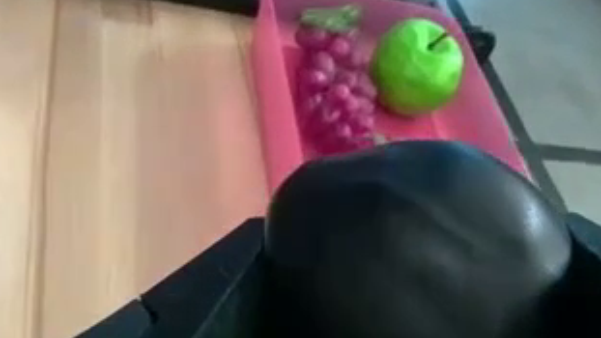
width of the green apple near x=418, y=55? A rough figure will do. approximately 0.08 metres
